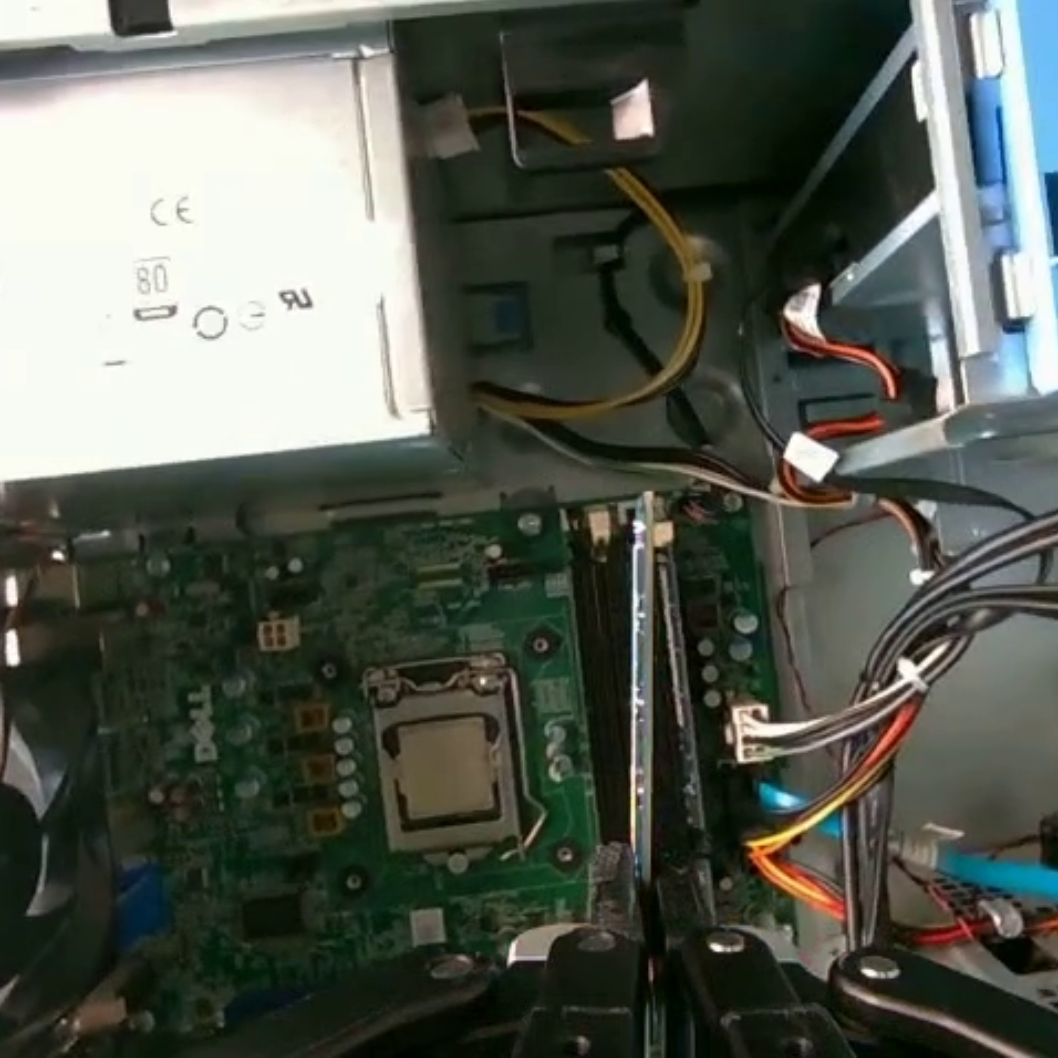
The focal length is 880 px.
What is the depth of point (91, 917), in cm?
24.7
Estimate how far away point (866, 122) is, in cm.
21.9
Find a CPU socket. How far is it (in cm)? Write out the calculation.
Position in the image: (443, 713)
Endpoints: (437, 660), (462, 848)
Size in the image = √((462 − 437)² + (848 − 660)²) = 190 px
True size ≈ 6.6 cm
Distance from the camera = focal length × true size / size in the image = 880 × 6.6 / 190 = 30.6 cm
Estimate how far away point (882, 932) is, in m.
0.255
